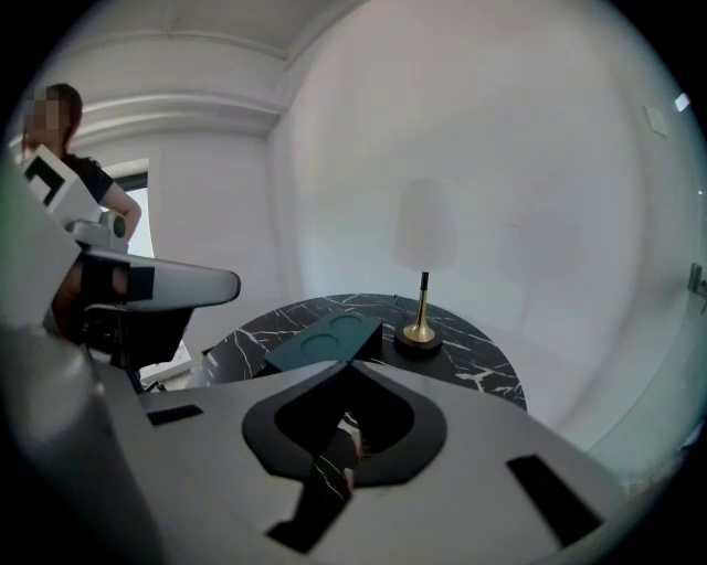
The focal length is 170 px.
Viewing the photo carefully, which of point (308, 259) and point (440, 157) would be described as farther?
point (308, 259)

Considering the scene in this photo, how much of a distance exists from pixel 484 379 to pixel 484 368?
0.03 metres

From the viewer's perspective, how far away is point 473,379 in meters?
0.27

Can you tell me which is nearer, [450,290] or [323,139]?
[450,290]

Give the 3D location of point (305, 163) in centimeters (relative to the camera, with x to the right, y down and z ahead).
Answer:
(-30.5, -74.2, 90.3)

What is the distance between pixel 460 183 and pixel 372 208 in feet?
1.17

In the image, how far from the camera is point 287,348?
0.32 m

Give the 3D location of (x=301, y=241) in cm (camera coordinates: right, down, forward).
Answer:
(-37.6, -28.8, 113.8)

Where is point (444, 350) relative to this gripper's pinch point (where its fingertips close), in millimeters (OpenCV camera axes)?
(232, 118, 262)

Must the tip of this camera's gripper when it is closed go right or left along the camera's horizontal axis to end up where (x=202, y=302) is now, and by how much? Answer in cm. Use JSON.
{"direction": "left", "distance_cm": 8.6}

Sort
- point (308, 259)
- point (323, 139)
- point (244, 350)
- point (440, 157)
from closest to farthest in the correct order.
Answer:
point (244, 350) → point (440, 157) → point (323, 139) → point (308, 259)

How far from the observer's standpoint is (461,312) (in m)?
0.54

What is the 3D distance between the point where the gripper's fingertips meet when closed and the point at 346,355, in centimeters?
20.5

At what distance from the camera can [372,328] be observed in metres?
0.38

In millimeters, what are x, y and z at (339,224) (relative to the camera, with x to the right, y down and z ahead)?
(-74, -296, 838)

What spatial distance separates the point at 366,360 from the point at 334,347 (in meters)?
0.09

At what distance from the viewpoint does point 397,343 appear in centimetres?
40.6

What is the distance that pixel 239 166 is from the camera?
3.693 ft

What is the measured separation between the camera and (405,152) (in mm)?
514

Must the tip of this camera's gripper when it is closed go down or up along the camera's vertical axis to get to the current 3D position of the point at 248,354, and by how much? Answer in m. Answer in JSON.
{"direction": "down", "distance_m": 0.144}

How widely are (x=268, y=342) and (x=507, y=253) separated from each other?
0.76 meters

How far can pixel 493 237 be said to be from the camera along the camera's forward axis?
0.41 m

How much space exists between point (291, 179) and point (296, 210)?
242mm

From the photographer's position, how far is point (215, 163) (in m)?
0.98

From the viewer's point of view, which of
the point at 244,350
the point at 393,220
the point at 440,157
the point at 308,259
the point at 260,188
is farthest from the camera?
the point at 260,188

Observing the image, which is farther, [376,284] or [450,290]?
[376,284]

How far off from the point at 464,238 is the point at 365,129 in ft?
2.04
